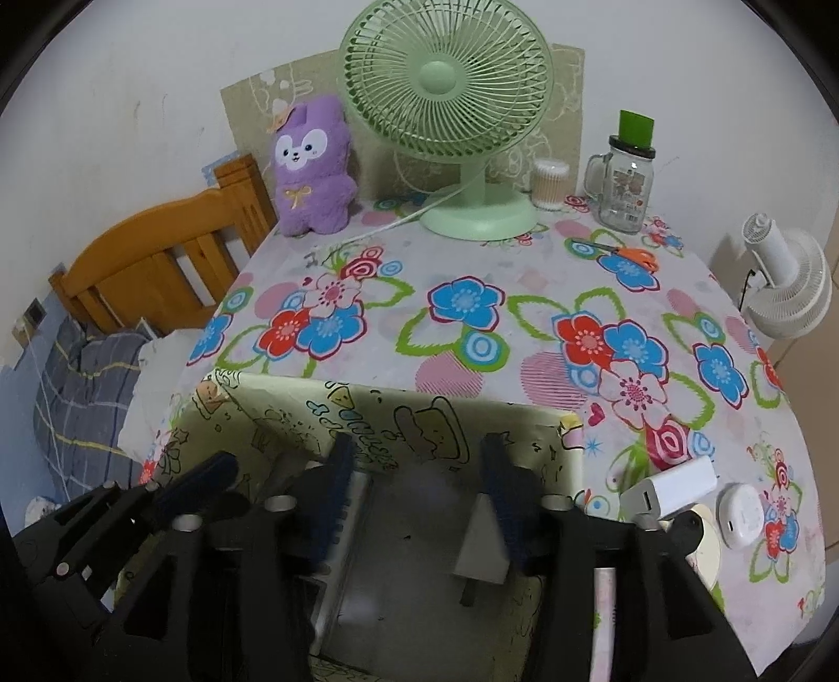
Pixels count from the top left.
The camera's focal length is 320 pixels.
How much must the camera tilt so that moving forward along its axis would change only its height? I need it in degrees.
43°
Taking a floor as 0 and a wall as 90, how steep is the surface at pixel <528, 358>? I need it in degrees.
0°
